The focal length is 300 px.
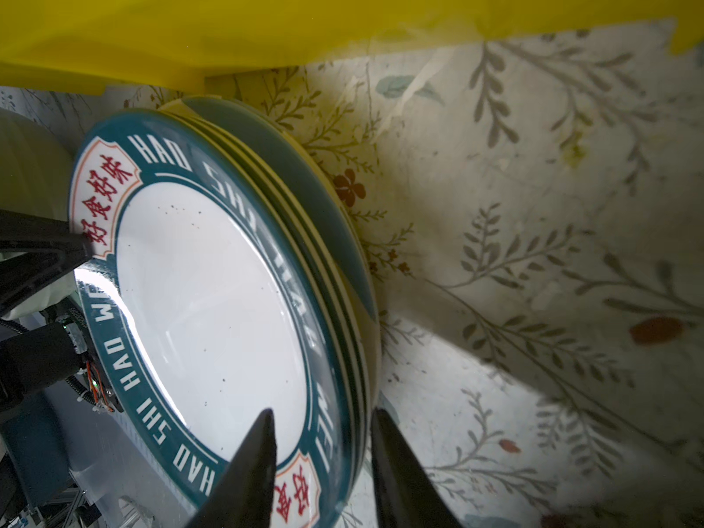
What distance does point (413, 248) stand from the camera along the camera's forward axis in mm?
116

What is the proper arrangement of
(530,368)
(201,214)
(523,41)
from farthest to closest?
1. (201,214)
2. (530,368)
3. (523,41)

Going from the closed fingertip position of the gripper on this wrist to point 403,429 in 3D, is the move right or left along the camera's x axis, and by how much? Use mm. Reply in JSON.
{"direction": "right", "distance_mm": 33}

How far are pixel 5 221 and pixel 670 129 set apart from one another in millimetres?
263

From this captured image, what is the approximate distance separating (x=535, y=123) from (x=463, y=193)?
1.01 inches

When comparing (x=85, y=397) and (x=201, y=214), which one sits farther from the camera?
(x=85, y=397)

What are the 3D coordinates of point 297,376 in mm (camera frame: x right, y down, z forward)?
(-24, 45, 127)

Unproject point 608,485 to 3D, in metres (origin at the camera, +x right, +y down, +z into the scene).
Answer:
(0.083, 0.068, 0.106)

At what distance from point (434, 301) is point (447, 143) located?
0.054m

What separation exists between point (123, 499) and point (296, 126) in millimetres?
593

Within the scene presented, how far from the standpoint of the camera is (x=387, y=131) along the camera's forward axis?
109 mm

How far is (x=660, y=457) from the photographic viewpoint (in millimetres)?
98

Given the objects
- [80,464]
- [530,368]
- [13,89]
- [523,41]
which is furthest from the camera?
[80,464]

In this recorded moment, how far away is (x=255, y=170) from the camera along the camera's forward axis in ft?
0.304

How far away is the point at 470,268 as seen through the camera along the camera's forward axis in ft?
0.355

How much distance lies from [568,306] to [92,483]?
79.0 cm

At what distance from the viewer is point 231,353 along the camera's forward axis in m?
0.149

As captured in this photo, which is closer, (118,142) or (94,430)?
(118,142)

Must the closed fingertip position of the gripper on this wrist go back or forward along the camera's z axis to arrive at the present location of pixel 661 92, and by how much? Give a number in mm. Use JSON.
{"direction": "back", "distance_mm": 18}

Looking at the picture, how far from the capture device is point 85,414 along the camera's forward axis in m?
0.424

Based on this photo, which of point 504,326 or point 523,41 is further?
point 504,326

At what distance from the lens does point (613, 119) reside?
0.082 metres

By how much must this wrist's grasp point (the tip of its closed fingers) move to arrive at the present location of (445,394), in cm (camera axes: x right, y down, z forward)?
(4.7, 0.1, 3.1)

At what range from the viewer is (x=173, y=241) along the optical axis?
0.471 ft

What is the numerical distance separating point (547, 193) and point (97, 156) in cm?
18.3

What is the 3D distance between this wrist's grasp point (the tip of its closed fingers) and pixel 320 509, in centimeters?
4.2

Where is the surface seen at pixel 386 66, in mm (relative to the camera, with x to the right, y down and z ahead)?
(12, -64, 103)
